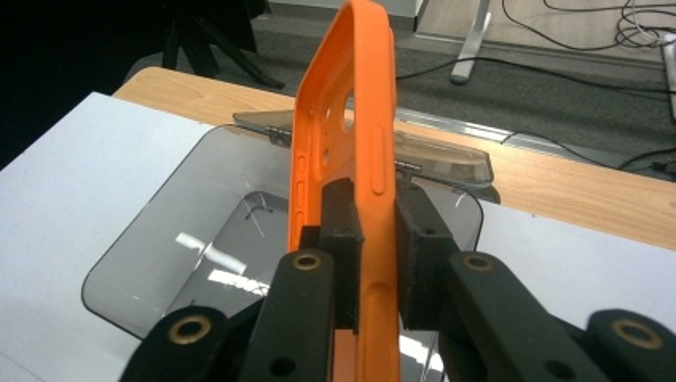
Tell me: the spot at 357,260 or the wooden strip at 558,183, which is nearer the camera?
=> The spot at 357,260 is nearer.
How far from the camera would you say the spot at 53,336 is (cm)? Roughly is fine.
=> Close to 31 cm.
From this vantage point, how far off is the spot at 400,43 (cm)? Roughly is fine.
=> 163 cm from the camera.
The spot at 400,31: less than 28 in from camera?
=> No.
